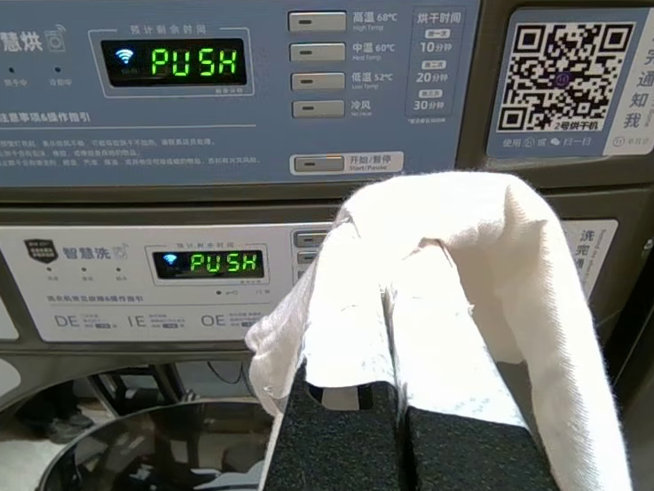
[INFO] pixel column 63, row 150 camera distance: 32 cm.
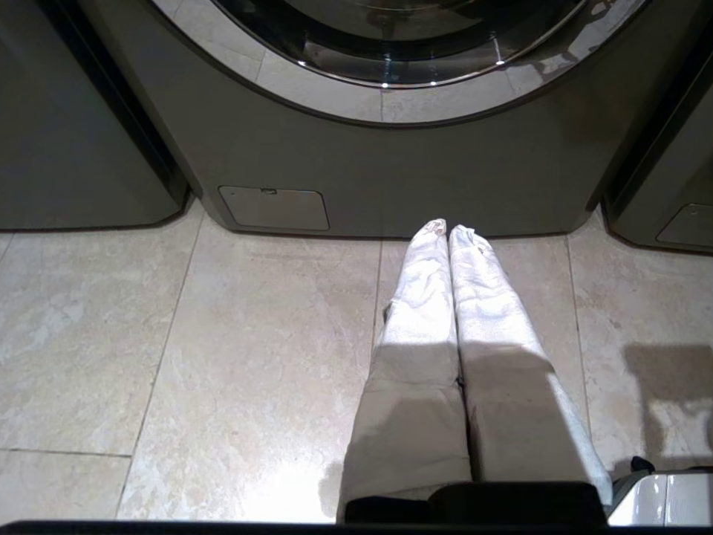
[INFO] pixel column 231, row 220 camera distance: 85 cm.
